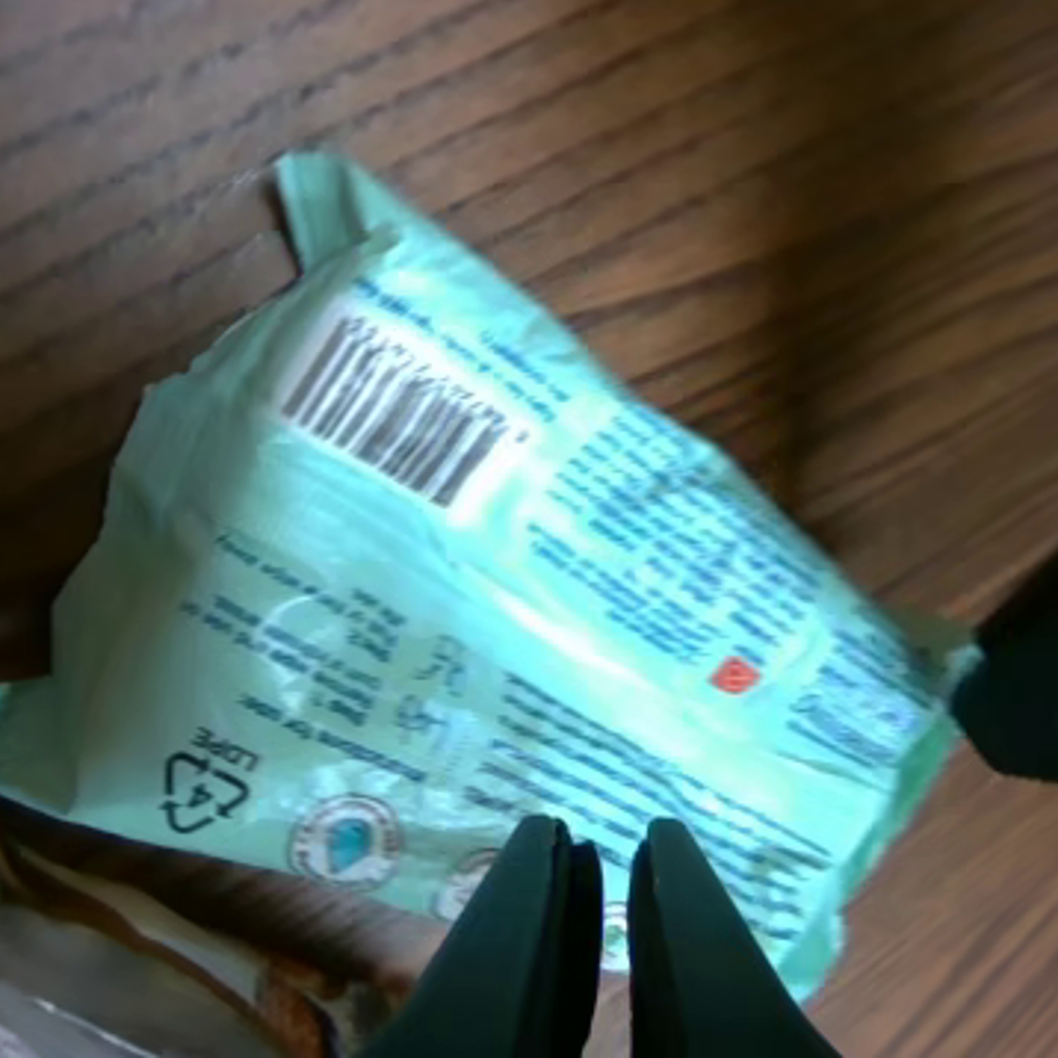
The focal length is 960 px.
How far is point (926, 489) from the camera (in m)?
0.179
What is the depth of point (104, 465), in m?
0.117
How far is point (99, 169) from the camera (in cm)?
11.1
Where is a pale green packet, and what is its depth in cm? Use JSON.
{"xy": [447, 610], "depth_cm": 11.5}
